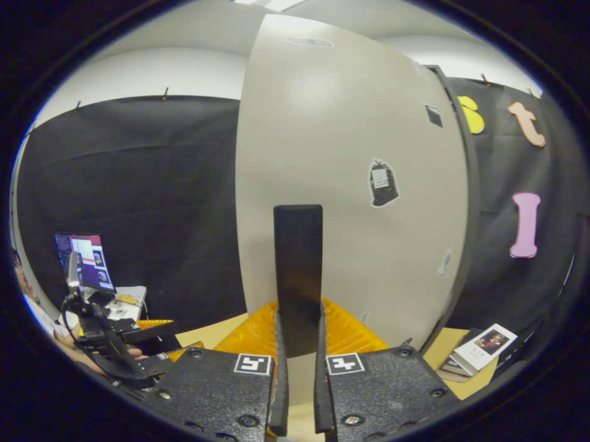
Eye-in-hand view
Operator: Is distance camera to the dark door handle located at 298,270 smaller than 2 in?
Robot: nope
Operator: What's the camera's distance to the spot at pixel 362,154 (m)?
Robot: approx. 0.145 m
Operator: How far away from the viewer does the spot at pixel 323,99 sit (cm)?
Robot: approx. 13.4 cm
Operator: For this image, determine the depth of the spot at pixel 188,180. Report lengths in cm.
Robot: approx. 50.6 cm
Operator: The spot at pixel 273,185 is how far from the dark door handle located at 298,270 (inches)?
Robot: approx. 2.6 in
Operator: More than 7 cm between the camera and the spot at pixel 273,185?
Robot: yep
